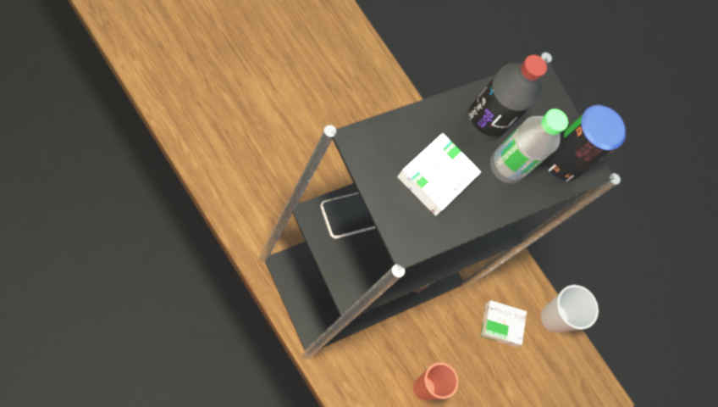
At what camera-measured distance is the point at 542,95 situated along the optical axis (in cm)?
127.2

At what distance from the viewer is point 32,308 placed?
2181 millimetres

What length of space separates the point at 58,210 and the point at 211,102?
732 millimetres

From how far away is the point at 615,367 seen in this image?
2551mm

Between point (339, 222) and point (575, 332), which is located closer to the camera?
point (339, 222)

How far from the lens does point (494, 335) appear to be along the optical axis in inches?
69.08

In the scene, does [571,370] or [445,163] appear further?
[571,370]

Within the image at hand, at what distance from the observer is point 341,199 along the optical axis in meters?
1.452

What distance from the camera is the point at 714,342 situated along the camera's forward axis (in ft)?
8.767

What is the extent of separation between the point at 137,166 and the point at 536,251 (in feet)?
4.043

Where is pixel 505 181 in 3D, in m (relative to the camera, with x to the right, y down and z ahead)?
(0.210, -0.031, 1.200)

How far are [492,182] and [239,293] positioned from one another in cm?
128.3

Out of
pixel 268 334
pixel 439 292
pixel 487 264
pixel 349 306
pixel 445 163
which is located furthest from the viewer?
pixel 268 334

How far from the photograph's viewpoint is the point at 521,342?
176.5 cm

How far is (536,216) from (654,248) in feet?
1.384

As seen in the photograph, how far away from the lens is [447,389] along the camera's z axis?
5.397 feet

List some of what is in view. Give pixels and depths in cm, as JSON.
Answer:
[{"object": "can", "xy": [586, 142], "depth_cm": 112.6}, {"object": "cup", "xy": [571, 309], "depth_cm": 182.2}]

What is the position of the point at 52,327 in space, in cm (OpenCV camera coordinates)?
(-79.5, 32.1, 217.6)
